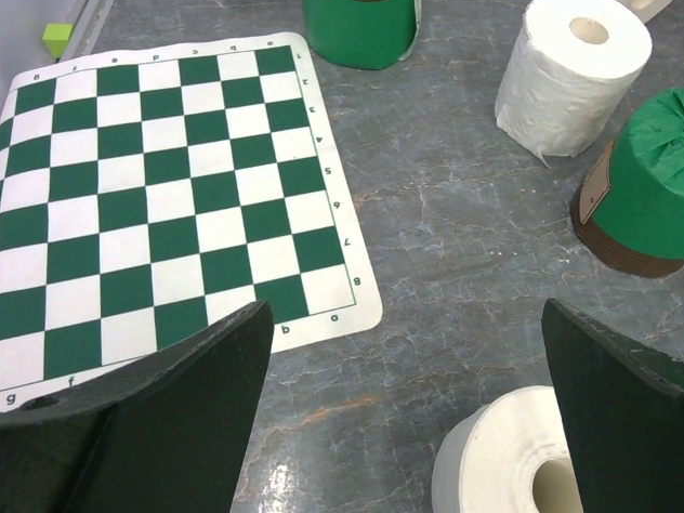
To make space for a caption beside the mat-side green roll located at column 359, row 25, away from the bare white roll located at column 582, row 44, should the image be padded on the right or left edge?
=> left
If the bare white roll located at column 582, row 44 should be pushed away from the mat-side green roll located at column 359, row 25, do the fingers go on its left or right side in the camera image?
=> left
